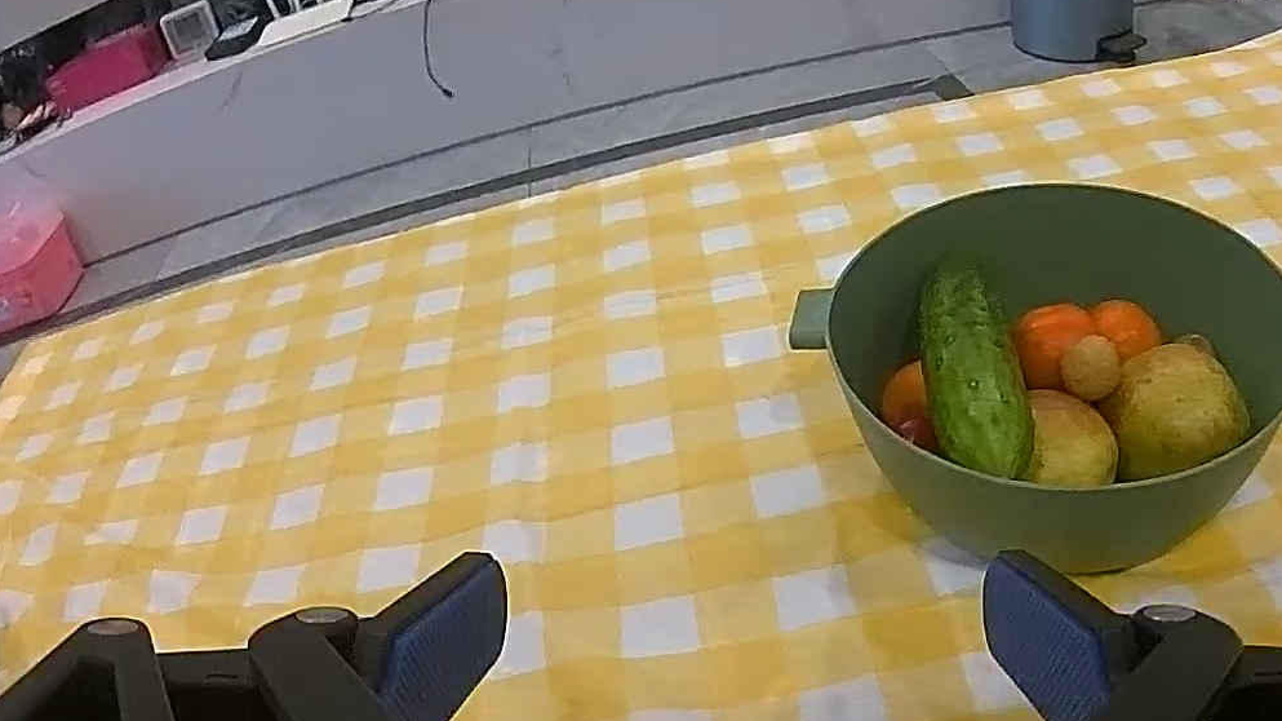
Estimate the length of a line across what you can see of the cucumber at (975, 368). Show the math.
Physical size ≈ 3.3 cm
Opposite edges: (926, 380), (1017, 359)
Apparent size = √((1017 - 926)² + (380 - 359)²) = 93 px
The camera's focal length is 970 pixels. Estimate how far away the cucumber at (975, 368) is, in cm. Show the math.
Depth = focal length × physical size / apparent size = 970 × 3.3 / 93 = 34.4 cm
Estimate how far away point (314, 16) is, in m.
1.707
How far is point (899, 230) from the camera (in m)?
0.430
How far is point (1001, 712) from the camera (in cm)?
31.9
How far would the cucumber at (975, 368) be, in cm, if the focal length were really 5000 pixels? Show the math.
Depth = focal length × physical size / apparent size = 5000 × 3.3 / 93 = 177.4 cm
